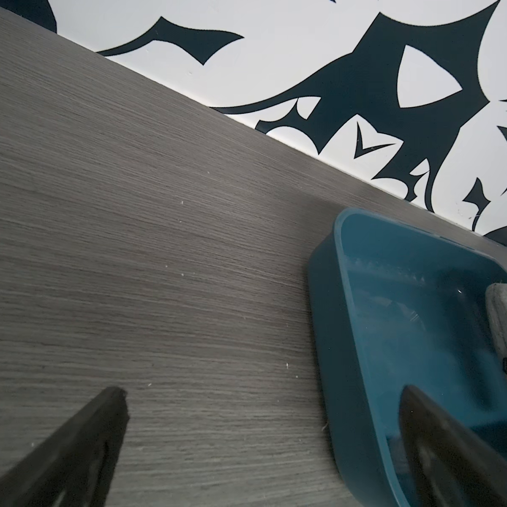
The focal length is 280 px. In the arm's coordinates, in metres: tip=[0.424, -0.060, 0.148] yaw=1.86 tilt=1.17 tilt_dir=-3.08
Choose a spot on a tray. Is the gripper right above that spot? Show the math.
Tray: pixel (324, 328)
Where the gripper would land: (159, 437)
Gap right in the picture ≈ 0.123 m
Gap up in the picture ≈ 0.080 m
Picture right, in the arm's axes = (cos(yaw), sin(yaw)) = (cos(1.86), sin(1.86)) = (-0.285, 0.958)
Picture up, in the arm's axes = (-sin(yaw), cos(yaw)) = (-0.958, -0.285)
Move = gap right × picture right + gap up × picture up = 0.123 × (-0.285, 0.958) + 0.080 × (-0.958, -0.285) = (-0.112, 0.095) m
New position = tip + move = (0.424, -0.060) + (-0.112, 0.095) = (0.312, 0.035) m
Distance to move = √((-0.112)² + 0.095²) = 0.147 m
Lined up (within 0.02 m)? 0.147 ≥ 0.02, so no
